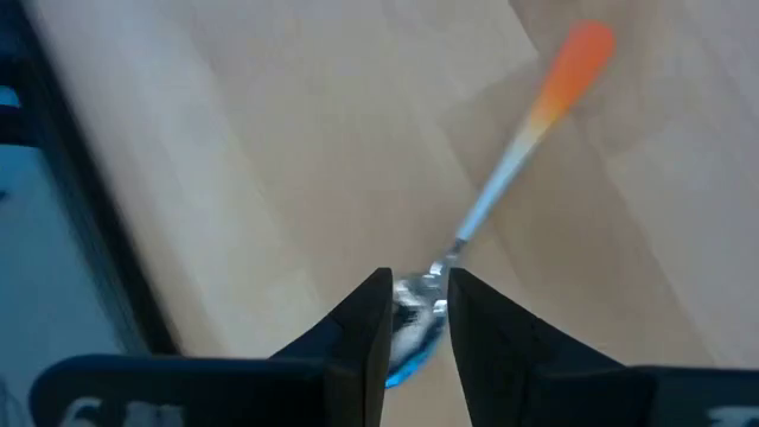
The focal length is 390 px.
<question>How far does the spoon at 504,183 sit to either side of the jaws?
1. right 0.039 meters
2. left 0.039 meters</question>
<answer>1. right 0.039 meters</answer>
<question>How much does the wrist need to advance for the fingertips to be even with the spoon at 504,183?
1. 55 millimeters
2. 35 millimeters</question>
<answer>1. 55 millimeters</answer>
